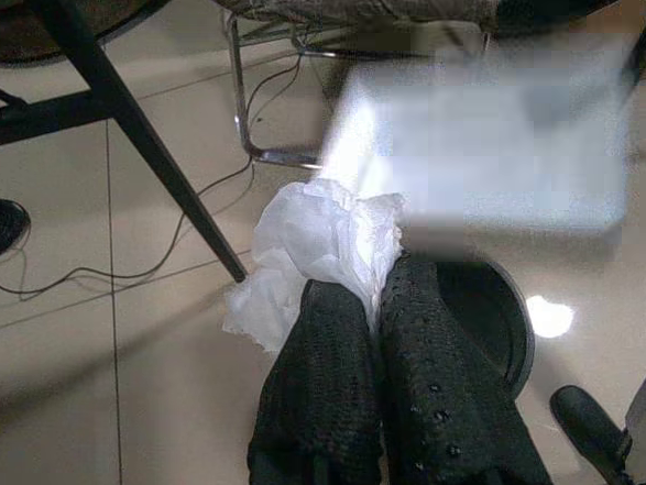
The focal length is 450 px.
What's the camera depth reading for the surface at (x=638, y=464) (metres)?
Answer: 0.550 m
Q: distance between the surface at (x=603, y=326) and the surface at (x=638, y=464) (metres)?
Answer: 0.229 m
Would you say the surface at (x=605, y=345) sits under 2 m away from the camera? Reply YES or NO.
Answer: YES
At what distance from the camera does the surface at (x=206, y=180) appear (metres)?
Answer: 0.957 m
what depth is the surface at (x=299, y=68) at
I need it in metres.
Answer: 1.088 m
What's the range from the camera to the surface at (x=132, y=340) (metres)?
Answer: 0.819 m
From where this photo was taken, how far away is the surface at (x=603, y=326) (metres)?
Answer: 0.721 m
